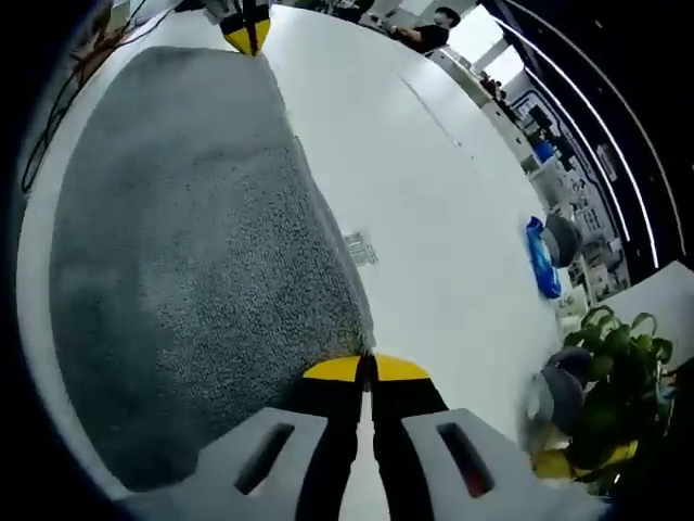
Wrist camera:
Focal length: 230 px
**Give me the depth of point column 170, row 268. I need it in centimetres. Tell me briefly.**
The camera is 7.5cm from point column 170, row 268.

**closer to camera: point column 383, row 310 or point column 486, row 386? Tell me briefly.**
It looks like point column 383, row 310 is nearer.

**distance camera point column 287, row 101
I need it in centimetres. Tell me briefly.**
I'd say 17.4cm.

